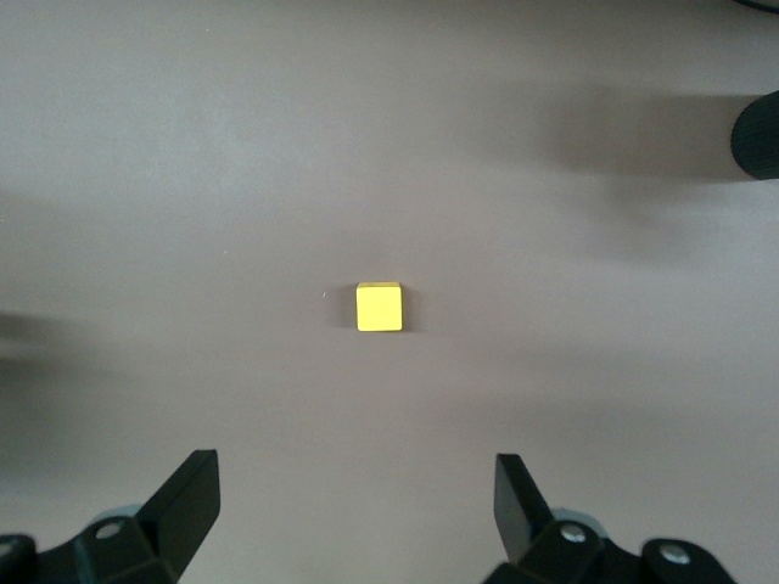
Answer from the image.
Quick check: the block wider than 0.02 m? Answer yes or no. Yes.
